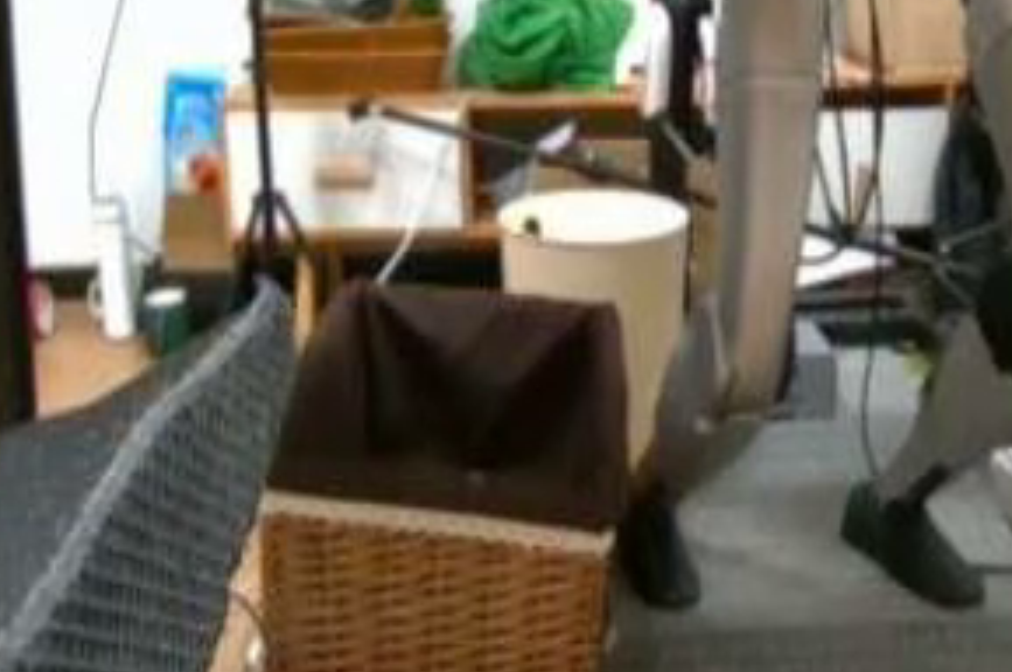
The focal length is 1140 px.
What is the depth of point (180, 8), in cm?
250.5
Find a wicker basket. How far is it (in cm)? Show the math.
Location: (435, 638)
Edges: (265, 613), (598, 656)
Size in pixels = √((598 - 265)² + (656 - 613)²) = 336 px
Physical size ≈ 29.0 cm
Distance from the camera = focal length · physical size / size in pixels = 1140 · 29.0 / 336 = 98.4 cm
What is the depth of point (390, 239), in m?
2.33
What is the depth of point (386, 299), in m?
1.31
